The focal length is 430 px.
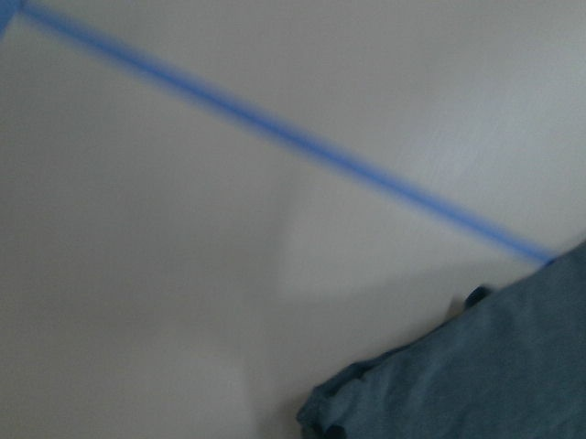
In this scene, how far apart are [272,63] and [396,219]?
0.369 ft

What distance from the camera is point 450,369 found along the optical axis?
0.764ft

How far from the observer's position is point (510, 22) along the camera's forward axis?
27.5cm

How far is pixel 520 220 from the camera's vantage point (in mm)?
257

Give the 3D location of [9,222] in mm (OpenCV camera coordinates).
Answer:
(-137, 0, 204)

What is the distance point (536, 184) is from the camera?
10.34 inches

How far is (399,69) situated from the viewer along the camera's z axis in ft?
0.835

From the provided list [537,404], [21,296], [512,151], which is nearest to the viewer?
[21,296]

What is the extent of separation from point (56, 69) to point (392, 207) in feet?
0.634

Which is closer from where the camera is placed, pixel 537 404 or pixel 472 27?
pixel 537 404

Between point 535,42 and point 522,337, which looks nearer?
point 522,337

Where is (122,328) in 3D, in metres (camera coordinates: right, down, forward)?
(-0.084, 0.052, 0.208)

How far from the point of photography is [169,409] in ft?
0.679

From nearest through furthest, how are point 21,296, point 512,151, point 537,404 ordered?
1. point 21,296
2. point 537,404
3. point 512,151

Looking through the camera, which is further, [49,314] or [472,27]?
[472,27]

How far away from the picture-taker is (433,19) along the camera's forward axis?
26.3 cm

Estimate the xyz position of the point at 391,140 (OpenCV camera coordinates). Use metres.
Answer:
(0.057, -0.047, 0.247)

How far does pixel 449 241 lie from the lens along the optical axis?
24.8 centimetres

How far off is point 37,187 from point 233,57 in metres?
0.122

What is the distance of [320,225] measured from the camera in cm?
23.4

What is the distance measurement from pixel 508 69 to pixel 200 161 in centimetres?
20.3

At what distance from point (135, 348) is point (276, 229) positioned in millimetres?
92
